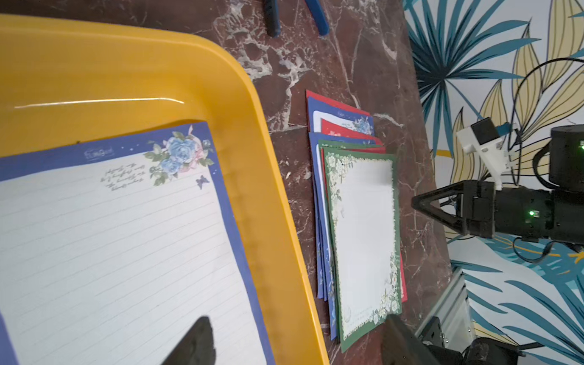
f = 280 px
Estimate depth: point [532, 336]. roughly 66.6 centimeters
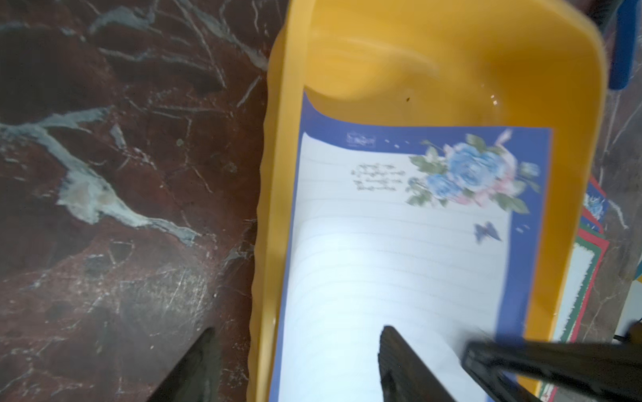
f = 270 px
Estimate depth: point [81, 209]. roughly 11.9 centimeters
